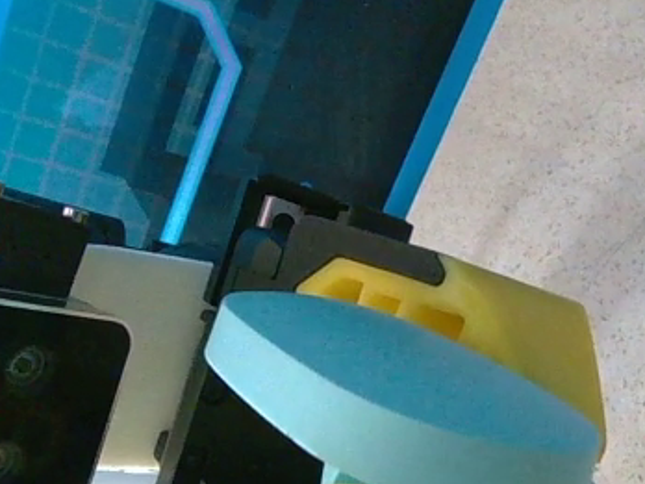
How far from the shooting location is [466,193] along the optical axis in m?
0.674

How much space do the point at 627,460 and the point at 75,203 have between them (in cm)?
56.8

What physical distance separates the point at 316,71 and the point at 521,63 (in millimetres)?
222

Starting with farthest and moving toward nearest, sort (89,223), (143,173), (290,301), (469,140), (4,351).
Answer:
1. (143,173)
2. (469,140)
3. (89,223)
4. (4,351)
5. (290,301)

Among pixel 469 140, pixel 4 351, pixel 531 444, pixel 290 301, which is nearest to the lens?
pixel 531 444

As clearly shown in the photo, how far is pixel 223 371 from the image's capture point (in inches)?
3.70

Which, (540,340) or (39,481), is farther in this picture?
(39,481)

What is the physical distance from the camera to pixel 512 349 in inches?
4.51

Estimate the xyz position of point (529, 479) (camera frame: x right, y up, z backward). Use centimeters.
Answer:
(2.1, -2.4, -7.2)

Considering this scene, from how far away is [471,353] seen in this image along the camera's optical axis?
0.100m

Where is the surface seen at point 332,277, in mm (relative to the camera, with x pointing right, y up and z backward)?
(2, -7, -141)

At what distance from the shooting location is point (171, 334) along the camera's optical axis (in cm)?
17.7

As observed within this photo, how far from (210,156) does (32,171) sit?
16.8 centimetres

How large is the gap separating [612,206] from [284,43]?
0.391 m

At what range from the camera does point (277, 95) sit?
2.513 ft

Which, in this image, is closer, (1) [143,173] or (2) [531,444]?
(2) [531,444]

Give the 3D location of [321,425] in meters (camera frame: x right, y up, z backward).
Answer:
(0.000, -0.019, -0.076)

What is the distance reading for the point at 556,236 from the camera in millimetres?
543

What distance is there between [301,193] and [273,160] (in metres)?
0.617

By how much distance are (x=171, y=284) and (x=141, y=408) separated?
0.098 ft

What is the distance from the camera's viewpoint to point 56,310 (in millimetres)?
138

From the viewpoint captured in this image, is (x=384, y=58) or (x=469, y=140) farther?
(x=384, y=58)

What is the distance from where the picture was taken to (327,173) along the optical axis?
2.668 feet
